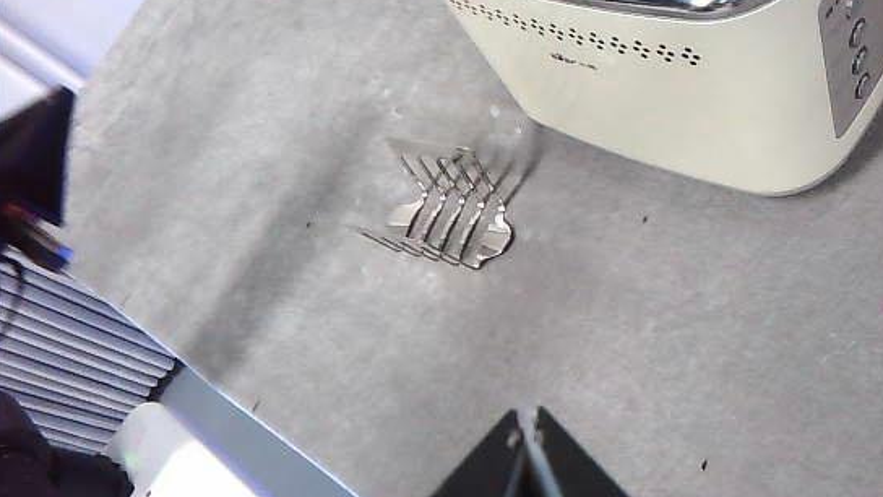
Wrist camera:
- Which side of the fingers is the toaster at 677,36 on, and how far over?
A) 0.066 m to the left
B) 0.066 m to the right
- B
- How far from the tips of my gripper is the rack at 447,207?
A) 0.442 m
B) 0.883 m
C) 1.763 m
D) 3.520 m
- A
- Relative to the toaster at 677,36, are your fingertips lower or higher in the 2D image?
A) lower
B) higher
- A
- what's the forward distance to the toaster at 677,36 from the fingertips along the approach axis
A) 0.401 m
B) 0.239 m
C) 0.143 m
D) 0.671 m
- B
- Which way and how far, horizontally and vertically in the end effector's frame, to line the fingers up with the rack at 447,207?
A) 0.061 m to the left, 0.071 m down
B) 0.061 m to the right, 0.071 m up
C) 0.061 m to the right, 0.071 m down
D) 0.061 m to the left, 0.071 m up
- A
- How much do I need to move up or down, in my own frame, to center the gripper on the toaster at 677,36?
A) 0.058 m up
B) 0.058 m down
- A
